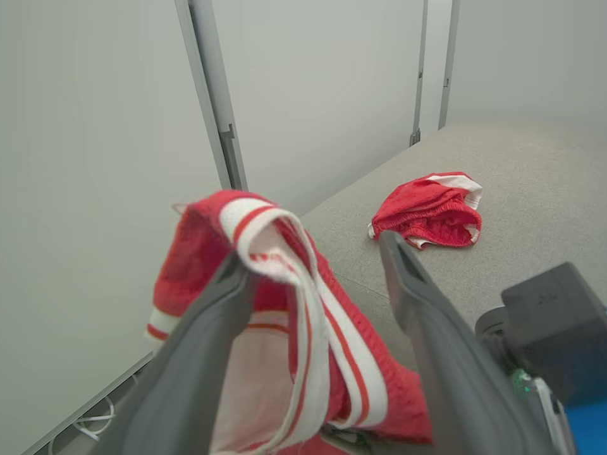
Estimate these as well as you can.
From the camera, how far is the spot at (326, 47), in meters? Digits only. 0.841
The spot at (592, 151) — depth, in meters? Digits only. 0.728
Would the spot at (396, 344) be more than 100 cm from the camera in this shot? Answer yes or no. no
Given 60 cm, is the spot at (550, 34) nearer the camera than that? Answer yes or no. no
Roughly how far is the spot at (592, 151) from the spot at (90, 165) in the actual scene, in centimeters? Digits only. 113.9
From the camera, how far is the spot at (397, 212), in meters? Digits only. 0.453
